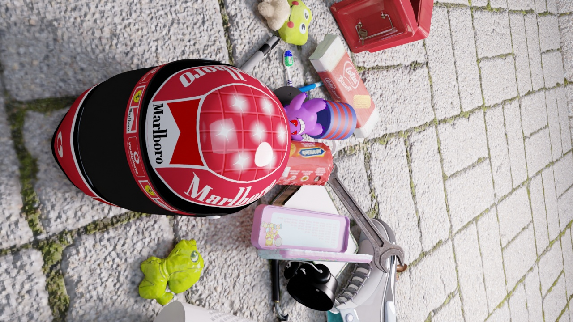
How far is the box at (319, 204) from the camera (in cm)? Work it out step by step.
Edge pixels: (300, 187), (345, 267)
Physical size ≈ 17.5 cm
Size in pixels = √((345 - 300)² + (267 - 187)²) = 92 px
Focal length ≈ 410 px
Distance = focal length · physical size / size in pixels = 410 · 17.5 / 92 = 78.0 cm
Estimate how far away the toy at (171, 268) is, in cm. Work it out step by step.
Edge pixels: (138, 291), (201, 257)
Physical size ≈ 10.4 cm
Size in pixels = √((201 - 138)² + (291 - 257)²) = 72 px
Distance = focal length · physical size / size in pixels = 410 · 10.4 / 72 = 59.2 cm
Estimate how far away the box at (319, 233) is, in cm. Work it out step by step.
Edge pixels: (255, 248), (371, 255)
Physical size ≈ 19.4 cm
Size in pixels = √((371 - 255)² + (255 - 248)²) = 116 px
Distance = focal length · physical size / size in pixels = 410 · 19.4 / 116 = 68.6 cm
